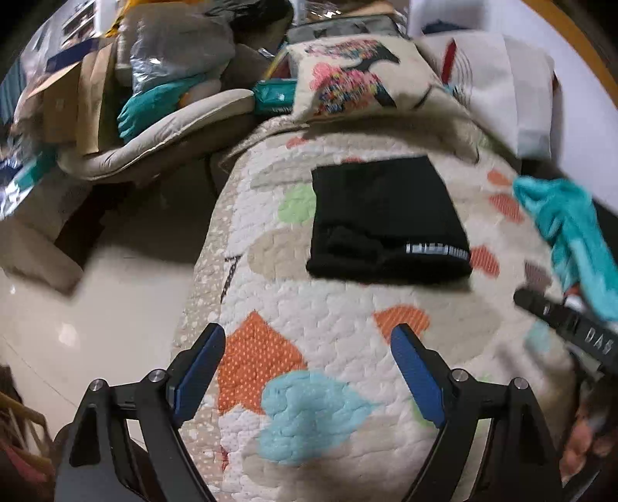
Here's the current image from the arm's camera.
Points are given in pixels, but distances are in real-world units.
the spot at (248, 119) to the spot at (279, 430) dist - 55.6 cm.
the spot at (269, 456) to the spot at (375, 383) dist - 10.8 cm.
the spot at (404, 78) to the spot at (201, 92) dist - 49.0 cm.
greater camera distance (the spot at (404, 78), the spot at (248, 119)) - The spot at (248, 119).
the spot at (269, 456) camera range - 14.0 cm.
